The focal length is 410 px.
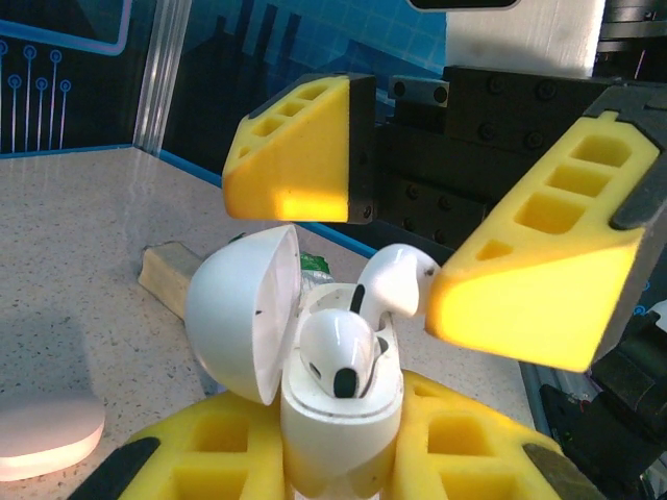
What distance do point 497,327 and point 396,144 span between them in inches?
4.22

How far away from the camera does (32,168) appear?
20.38 inches

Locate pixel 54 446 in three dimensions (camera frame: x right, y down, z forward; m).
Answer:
(-0.146, 0.103, 0.210)

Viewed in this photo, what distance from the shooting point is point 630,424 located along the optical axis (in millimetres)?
354

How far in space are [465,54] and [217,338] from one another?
0.136m

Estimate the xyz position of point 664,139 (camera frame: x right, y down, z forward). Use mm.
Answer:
(70, -23, 84)

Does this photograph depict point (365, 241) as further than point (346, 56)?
Yes

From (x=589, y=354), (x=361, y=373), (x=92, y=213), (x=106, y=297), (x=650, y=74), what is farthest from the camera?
(x=92, y=213)

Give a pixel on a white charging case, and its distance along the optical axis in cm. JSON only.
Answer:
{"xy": [339, 411], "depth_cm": 5.8}

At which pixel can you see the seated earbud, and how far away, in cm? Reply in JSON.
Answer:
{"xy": [339, 359], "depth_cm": 6.2}

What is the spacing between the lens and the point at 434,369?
44.4cm

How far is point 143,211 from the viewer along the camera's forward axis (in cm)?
52.2

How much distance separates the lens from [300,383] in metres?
0.063

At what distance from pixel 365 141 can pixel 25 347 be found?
0.285 m

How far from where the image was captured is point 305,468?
63mm

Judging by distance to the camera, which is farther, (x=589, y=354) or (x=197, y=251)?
(x=197, y=251)

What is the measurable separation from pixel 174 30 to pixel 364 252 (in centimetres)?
50.6

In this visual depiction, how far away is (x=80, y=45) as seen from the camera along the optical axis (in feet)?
1.919

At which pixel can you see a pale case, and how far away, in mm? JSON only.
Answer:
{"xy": [47, 438], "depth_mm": 212}

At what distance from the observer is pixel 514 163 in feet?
0.446
